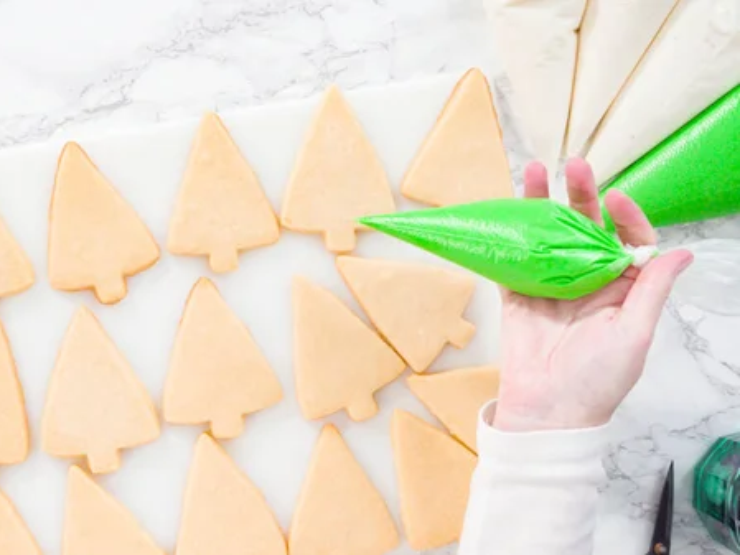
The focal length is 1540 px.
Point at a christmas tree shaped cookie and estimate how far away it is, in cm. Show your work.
Location: (94, 399)
Endpoints: (81, 307), (107, 471)
Span in the image = √((107 − 81)² + (471 − 307)²) = 166 px
Physical span ≈ 10.4 cm
Distance = focal length × physical span / span in the image = 1540 × 10.4 / 166 = 96.5 cm
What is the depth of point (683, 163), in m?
0.93
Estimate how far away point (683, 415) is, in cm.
99.9
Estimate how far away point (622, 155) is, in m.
0.94
